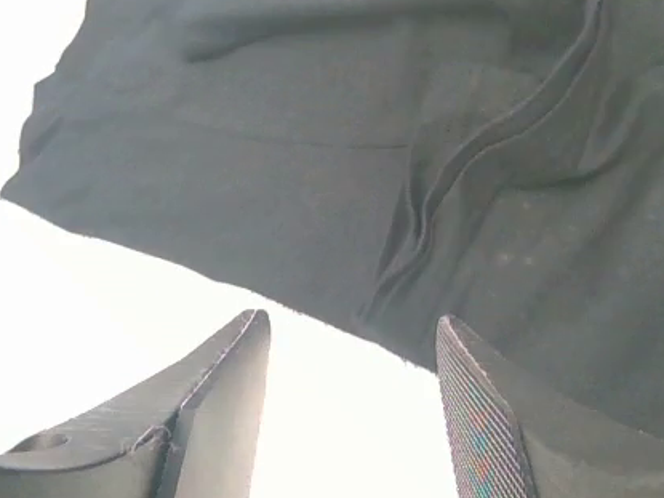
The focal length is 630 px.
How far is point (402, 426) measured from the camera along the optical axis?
0.256m

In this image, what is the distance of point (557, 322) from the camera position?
236 millimetres

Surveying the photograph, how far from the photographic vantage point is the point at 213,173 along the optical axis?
31.1cm

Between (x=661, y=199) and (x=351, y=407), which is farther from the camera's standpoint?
(x=351, y=407)

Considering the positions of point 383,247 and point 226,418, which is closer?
point 226,418

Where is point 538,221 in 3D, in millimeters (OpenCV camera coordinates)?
(81, -11, 245)

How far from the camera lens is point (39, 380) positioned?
0.341m

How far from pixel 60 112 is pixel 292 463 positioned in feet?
0.757

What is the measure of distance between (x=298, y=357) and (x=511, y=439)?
0.206m

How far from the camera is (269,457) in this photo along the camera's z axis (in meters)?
0.278

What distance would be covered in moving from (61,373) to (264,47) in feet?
0.656

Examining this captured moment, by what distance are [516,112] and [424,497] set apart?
15.8 centimetres

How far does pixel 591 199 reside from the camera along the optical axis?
0.779 ft

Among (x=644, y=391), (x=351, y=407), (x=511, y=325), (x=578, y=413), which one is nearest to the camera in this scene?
(x=578, y=413)

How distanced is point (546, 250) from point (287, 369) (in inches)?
4.83

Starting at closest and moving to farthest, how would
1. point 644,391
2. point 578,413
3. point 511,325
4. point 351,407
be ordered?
point 578,413 < point 644,391 < point 511,325 < point 351,407

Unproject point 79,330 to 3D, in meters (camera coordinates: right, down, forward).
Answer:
(-0.133, 0.043, 0.334)

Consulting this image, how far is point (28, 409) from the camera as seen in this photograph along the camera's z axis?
34.1cm

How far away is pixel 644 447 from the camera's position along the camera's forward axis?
71 mm

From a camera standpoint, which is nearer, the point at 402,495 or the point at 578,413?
the point at 578,413

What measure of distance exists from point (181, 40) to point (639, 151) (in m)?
0.225

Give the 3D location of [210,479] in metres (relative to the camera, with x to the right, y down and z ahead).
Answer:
(-0.018, 0.034, 0.093)

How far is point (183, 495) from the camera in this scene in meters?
0.078
